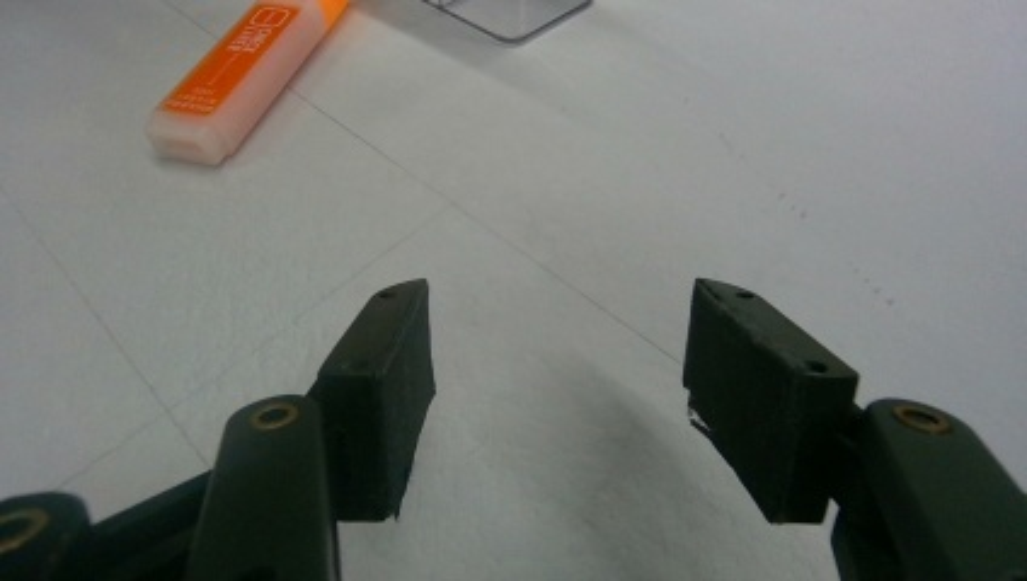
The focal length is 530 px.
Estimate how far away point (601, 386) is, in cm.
12.8
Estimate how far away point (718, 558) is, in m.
0.107
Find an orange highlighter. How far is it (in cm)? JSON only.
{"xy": [204, 117], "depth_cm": 16.2}
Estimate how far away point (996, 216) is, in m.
0.164
